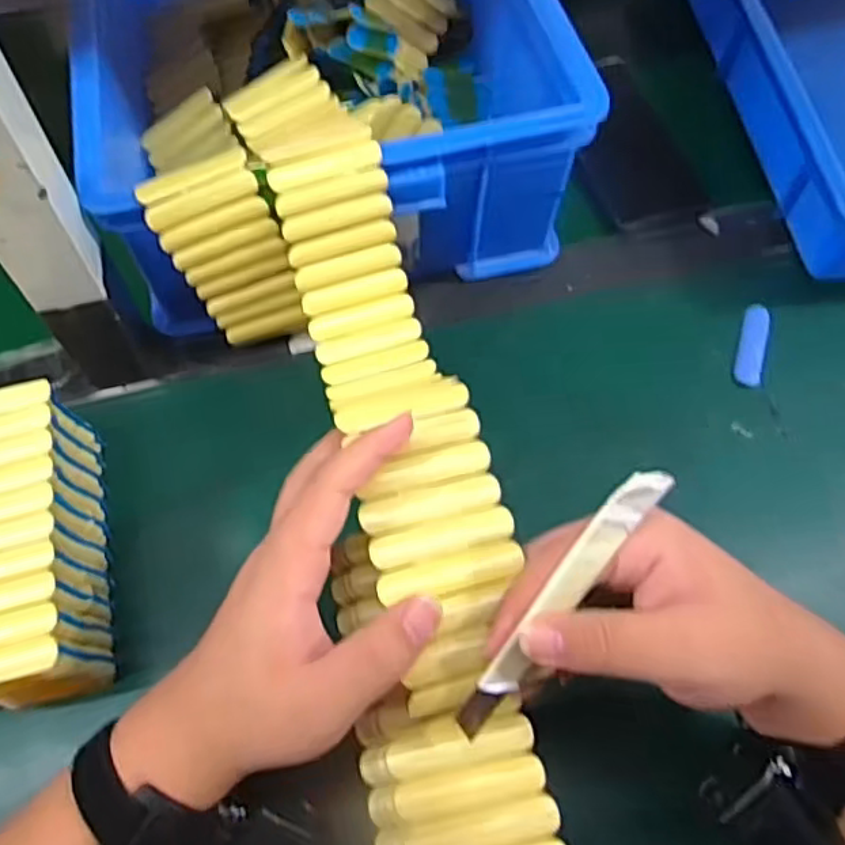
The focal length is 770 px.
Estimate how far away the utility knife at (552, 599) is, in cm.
29.7
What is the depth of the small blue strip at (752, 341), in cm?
50.7
